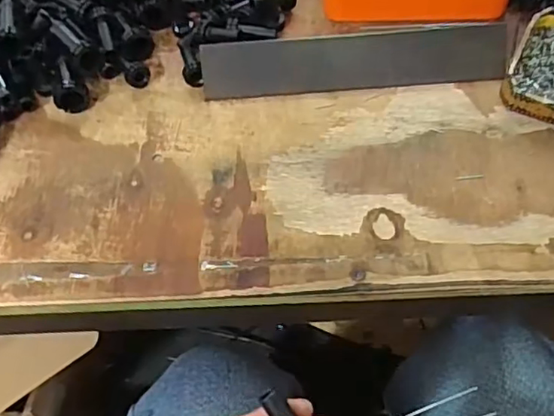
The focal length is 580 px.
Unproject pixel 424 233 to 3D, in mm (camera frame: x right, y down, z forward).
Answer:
(91, 16, 352)

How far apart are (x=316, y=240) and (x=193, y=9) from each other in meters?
0.231

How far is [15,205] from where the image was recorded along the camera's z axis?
39.4 cm

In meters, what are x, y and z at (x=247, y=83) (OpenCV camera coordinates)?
(-0.021, -0.090, 0.419)

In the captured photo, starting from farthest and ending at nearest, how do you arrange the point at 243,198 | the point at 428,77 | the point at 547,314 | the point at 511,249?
the point at 547,314
the point at 428,77
the point at 243,198
the point at 511,249

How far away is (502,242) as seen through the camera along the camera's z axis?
0.345 m

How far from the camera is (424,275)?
33.8cm

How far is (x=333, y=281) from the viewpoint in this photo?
0.344 m

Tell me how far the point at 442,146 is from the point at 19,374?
670 mm

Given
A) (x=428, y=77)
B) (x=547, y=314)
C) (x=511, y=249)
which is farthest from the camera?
(x=547, y=314)

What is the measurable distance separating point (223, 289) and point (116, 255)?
0.240 ft

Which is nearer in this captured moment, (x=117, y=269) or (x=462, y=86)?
(x=117, y=269)

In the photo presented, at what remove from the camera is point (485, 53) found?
0.407 metres

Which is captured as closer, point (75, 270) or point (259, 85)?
point (75, 270)

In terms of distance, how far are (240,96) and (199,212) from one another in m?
0.099

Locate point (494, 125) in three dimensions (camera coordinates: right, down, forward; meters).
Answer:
(0.149, -0.057, 0.390)

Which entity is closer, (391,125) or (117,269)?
(117,269)

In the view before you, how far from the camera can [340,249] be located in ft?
1.156

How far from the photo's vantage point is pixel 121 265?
361 millimetres

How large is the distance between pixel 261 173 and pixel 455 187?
128mm

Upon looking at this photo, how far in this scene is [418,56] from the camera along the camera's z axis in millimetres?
412

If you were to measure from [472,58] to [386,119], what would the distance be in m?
0.078

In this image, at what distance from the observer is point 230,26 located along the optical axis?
440 millimetres
